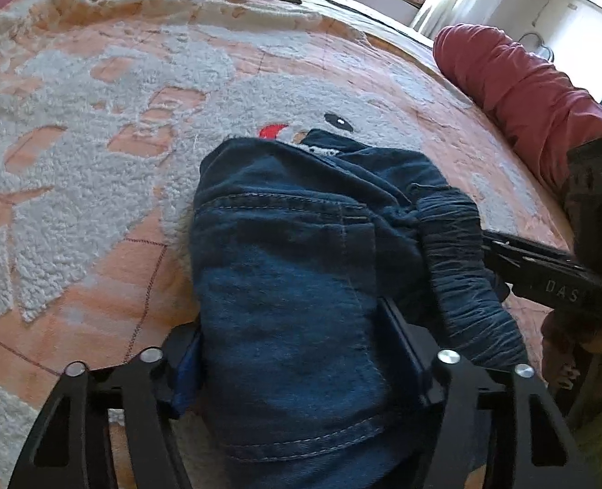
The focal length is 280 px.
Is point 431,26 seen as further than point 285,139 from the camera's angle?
Yes

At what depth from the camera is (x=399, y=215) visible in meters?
0.129

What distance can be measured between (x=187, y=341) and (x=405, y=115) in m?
0.381

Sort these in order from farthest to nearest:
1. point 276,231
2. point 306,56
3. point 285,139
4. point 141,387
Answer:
point 306,56 → point 285,139 → point 276,231 → point 141,387

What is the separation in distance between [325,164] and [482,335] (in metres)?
0.108

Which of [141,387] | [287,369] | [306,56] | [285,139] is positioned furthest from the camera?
[306,56]

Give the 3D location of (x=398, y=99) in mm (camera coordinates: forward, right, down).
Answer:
(370, 151, -220)

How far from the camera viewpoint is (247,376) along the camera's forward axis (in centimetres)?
8.2

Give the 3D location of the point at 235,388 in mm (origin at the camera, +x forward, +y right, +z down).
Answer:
(81, -21, 47)

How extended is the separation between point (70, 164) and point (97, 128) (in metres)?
0.041

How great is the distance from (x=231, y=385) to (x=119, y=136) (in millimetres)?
180

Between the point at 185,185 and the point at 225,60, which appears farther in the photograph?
the point at 225,60

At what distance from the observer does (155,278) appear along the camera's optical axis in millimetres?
120

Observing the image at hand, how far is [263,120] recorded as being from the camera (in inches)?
8.62

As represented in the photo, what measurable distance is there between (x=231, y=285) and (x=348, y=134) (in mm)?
207

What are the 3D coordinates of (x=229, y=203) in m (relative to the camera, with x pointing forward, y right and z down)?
(0.113, -0.030, -0.017)

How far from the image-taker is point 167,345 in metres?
0.083

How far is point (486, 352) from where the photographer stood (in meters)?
0.091

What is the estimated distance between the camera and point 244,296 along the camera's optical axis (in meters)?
0.096

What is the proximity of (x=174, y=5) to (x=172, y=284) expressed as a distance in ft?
1.442

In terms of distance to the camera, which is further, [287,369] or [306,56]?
[306,56]

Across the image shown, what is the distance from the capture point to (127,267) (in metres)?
0.117

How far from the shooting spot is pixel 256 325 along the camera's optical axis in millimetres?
91
